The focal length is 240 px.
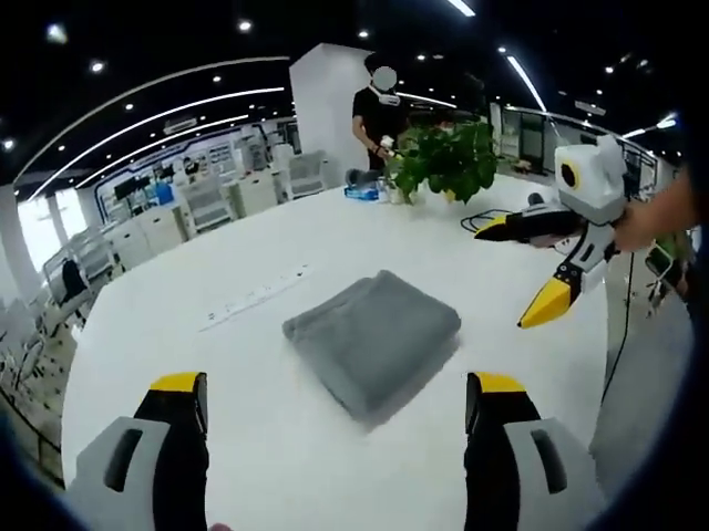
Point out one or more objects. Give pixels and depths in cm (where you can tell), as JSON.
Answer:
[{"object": "table", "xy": [144, 321]}, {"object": "person", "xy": [374, 111], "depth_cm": 137.3}, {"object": "potted plant", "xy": [443, 160], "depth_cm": 59.2}, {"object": "grey towel", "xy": [371, 337], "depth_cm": 27.5}, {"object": "white power strip", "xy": [253, 299], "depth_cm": 42.7}]

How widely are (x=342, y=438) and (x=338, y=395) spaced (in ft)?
0.163

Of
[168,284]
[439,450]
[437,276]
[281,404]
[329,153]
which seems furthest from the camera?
[329,153]

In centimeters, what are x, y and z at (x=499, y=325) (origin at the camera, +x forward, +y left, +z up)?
(29.9, -23.2, -8.6)

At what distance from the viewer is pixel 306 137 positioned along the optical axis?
3370 millimetres

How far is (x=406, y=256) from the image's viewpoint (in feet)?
1.656

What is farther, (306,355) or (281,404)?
(306,355)

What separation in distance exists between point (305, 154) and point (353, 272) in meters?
2.588

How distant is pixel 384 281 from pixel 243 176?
2714 millimetres

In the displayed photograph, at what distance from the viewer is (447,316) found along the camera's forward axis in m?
0.285

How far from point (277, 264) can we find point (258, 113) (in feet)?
20.120

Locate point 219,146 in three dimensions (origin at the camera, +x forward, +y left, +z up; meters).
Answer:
(4.749, 3.254, 3.134)

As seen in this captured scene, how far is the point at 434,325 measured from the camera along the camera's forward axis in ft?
0.904

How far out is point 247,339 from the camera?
13.28 inches

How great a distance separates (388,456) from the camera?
0.175 m

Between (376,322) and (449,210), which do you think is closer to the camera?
(376,322)

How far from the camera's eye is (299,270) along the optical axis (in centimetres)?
49.9

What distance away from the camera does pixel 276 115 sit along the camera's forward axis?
16.066 feet
